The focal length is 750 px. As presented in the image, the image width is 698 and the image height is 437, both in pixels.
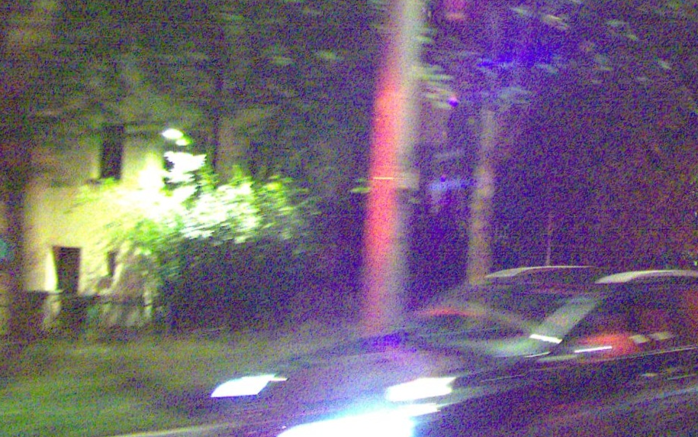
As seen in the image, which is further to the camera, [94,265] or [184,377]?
[94,265]

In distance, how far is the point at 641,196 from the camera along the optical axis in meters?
14.4

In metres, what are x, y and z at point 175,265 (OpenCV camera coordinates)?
(-3.32, 0.89, 15.00)

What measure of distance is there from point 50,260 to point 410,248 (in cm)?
819

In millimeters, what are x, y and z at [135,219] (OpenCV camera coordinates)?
(-4419, 37, 16398)

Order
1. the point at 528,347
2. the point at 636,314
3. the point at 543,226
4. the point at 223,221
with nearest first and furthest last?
the point at 528,347
the point at 636,314
the point at 223,221
the point at 543,226

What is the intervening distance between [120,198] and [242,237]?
4.06 metres

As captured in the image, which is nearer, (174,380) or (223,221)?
(174,380)

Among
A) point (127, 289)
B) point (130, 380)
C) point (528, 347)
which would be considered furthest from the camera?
point (127, 289)

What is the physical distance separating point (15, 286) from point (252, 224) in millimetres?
5697

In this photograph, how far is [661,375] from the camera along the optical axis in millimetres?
4199

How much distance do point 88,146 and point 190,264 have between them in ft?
12.2

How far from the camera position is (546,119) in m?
13.3

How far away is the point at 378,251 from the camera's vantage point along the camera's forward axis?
779cm

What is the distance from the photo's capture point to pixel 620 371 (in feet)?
13.1

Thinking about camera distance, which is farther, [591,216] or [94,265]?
[94,265]

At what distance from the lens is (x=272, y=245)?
16358mm

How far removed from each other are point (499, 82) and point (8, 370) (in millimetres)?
6631

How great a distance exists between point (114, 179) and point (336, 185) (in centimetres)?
476

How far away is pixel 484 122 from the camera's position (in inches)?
422

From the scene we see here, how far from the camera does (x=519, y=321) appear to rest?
4.84 m

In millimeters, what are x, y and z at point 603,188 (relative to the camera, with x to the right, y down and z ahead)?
(4805, -561, 13789)

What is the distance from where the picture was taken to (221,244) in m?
15.2
